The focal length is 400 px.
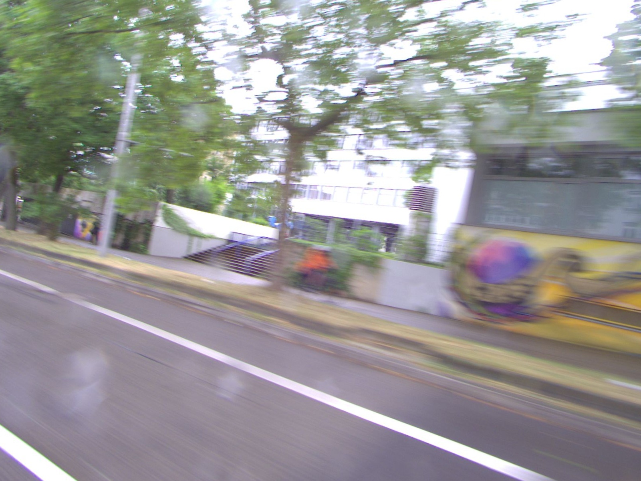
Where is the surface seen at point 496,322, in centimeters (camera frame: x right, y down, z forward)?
(547, 245, 1231)

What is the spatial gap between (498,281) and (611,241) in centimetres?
305

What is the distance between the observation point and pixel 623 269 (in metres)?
10.5

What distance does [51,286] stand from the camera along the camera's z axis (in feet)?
27.6

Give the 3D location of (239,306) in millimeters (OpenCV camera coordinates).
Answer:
(-1738, 1363, 8384)

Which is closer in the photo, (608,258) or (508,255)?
(608,258)

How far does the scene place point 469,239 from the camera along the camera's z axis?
1328cm

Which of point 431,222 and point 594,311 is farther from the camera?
point 431,222

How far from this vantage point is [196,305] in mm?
8333

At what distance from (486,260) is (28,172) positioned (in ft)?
88.2

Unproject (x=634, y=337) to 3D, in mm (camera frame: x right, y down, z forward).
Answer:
(8023, 2393, 10184)

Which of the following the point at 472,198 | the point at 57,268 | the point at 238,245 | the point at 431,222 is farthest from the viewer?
the point at 238,245

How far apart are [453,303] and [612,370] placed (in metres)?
5.77

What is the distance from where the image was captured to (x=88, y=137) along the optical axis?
48.0 ft

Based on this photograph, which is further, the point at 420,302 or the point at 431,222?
the point at 431,222

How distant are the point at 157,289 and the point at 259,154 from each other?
7.32m

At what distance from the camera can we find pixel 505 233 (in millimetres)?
12561

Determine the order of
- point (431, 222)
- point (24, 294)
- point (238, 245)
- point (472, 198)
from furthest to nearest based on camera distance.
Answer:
point (238, 245) > point (431, 222) > point (472, 198) > point (24, 294)

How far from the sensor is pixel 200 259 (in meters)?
25.4

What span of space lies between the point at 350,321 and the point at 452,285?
6.94 meters

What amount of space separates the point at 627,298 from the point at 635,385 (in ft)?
17.8

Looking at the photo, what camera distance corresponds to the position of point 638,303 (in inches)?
404

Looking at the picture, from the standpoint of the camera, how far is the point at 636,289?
33.8 ft
